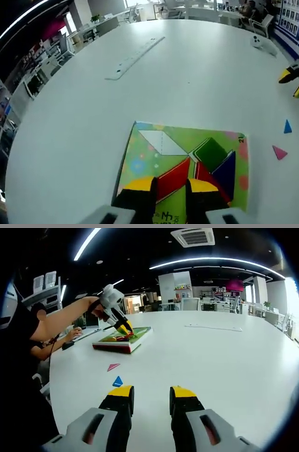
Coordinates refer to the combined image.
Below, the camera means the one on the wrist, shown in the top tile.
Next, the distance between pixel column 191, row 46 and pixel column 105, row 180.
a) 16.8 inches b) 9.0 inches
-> a
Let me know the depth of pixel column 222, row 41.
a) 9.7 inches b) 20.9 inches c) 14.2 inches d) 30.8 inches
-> c
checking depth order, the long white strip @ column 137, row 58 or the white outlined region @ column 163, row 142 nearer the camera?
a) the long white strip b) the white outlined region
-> b
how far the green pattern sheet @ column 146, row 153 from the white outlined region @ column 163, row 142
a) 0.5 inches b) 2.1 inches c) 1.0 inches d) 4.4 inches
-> c
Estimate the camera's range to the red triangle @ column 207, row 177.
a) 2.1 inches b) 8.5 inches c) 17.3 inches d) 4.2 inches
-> d
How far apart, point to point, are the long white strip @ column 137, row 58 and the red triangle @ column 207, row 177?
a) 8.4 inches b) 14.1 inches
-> b
